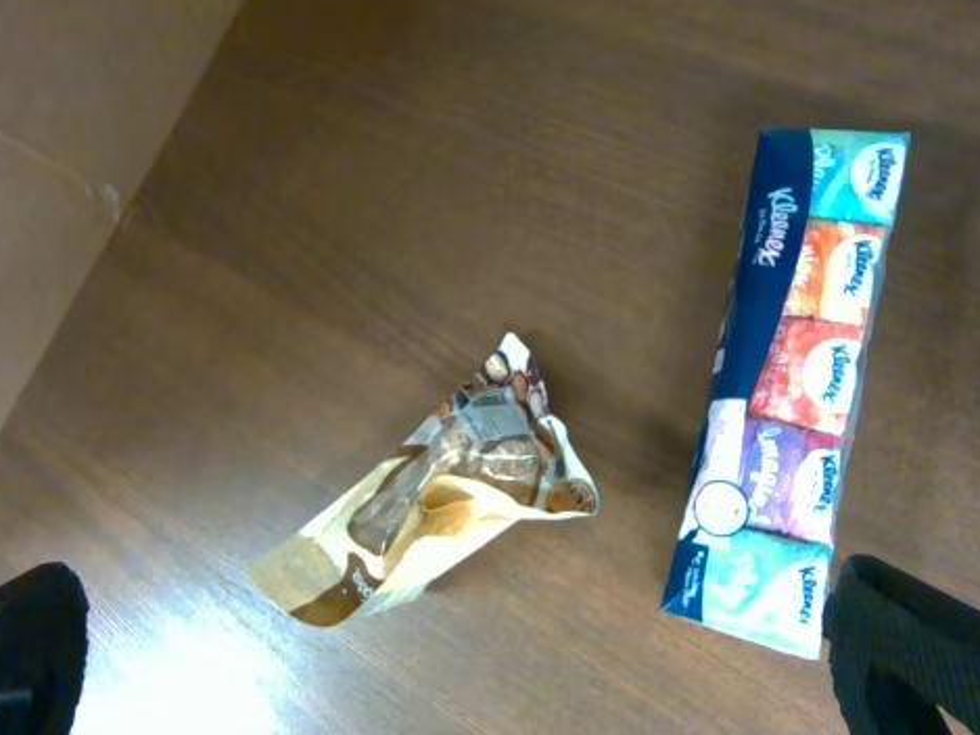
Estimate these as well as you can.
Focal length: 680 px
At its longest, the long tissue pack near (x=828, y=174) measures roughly 26.4 centimetres.
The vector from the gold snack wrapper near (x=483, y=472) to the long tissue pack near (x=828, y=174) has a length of 24.2 centimetres.
